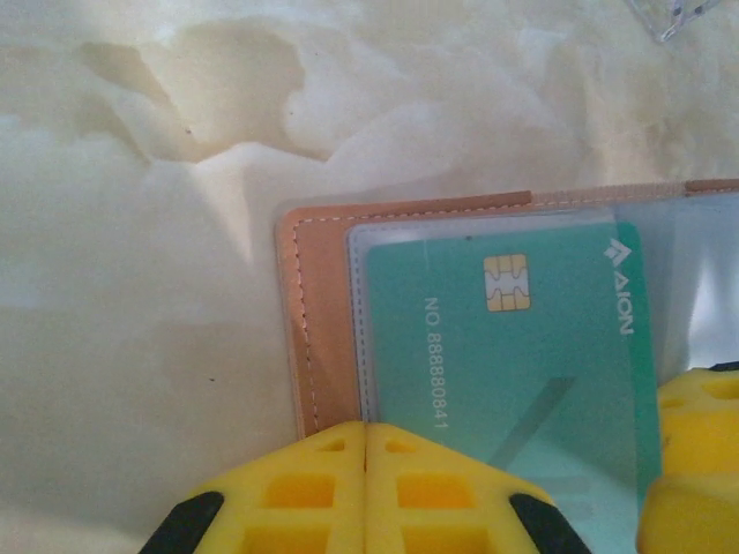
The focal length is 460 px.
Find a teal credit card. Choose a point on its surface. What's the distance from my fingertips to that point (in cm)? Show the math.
Where the fingertips would meet: pixel (365, 446), depth ~ 9.4 cm
Teal credit card: pixel (512, 341), depth ~ 8.4 cm
Ahead = object depth - fingertip depth = 8.4 - 9.4 = -1.0 cm
Right of the fingertips ~ 2.7 cm
Down from the fingertips ~ -2.3 cm
Total distance = sqrt(ahead**2 + right**2 + down**2) = sqrt((-1.0)**2 + 2.7**2 + (-2.3)**2) = 3.7 cm
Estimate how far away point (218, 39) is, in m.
0.09
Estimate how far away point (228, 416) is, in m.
0.09
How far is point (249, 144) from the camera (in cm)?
8.8
